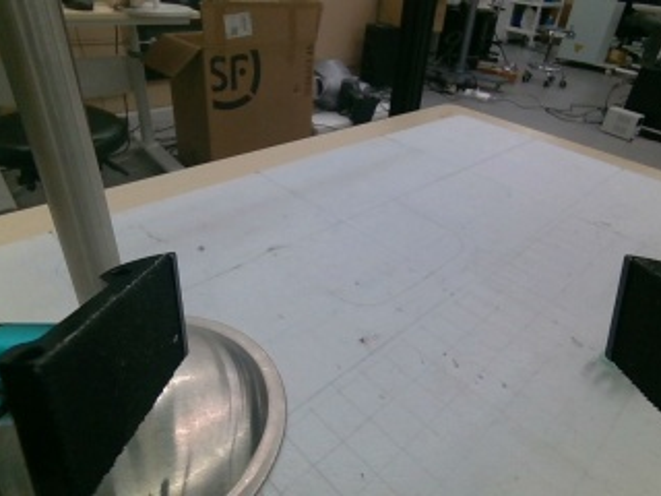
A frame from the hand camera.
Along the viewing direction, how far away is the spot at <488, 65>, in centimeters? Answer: ~371.2 cm
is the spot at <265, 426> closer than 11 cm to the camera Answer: No
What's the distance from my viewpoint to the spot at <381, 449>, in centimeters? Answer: ~22.4 cm
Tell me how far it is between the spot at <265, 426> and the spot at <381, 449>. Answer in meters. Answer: ~0.060 m
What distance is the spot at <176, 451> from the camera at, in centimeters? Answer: ~21.8 cm
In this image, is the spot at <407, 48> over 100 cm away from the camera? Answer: Yes
